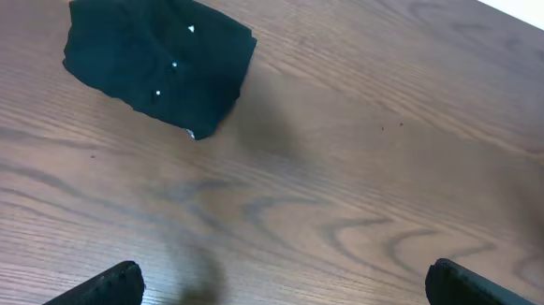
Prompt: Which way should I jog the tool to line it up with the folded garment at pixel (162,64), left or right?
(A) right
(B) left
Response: (B)

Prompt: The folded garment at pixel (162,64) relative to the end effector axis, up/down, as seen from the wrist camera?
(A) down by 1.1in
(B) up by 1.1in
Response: (B)

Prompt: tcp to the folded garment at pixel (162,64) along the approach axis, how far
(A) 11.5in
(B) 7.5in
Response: (A)

